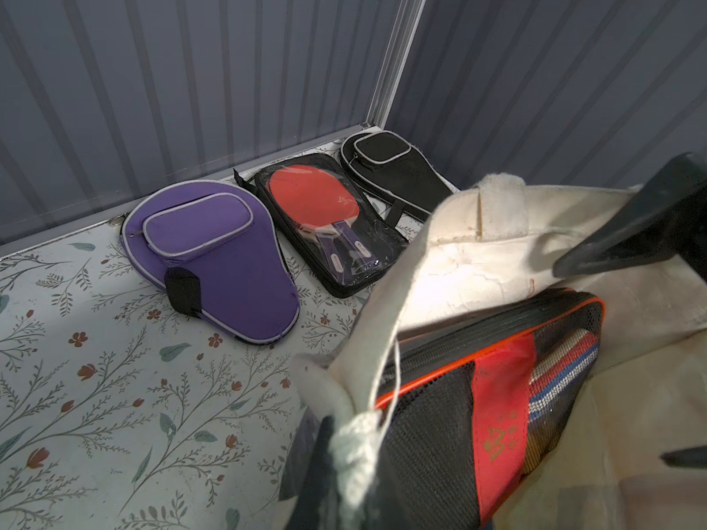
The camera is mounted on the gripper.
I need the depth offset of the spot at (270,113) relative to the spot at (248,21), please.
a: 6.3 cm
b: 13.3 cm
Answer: b: 13.3 cm
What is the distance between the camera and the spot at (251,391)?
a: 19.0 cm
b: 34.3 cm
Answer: b: 34.3 cm
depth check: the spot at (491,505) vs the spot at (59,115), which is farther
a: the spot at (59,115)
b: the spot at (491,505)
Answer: a: the spot at (59,115)
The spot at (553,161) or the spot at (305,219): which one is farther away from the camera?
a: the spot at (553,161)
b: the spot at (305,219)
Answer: a: the spot at (553,161)
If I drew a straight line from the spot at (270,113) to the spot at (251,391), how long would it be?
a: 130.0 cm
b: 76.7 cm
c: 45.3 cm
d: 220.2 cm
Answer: c: 45.3 cm
